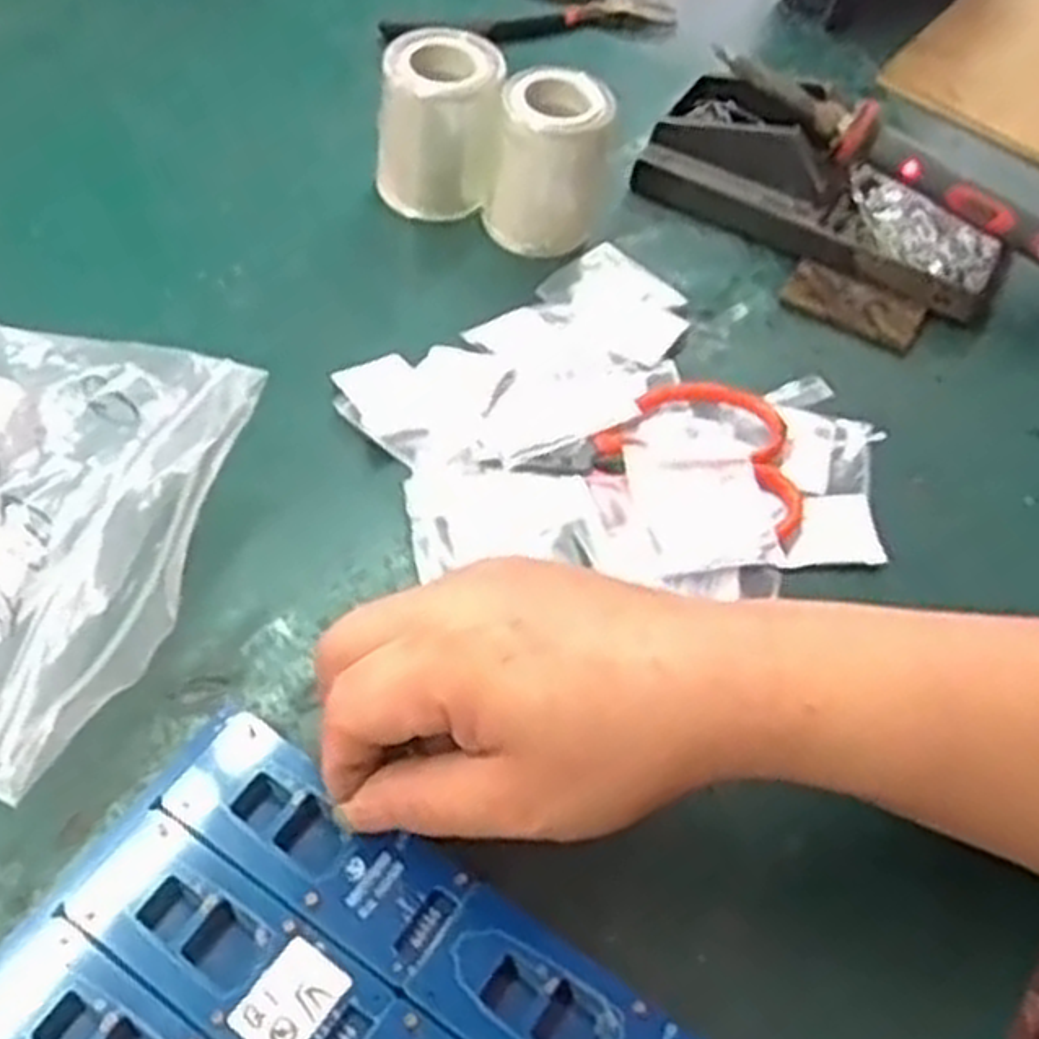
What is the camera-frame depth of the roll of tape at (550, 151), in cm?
54.2
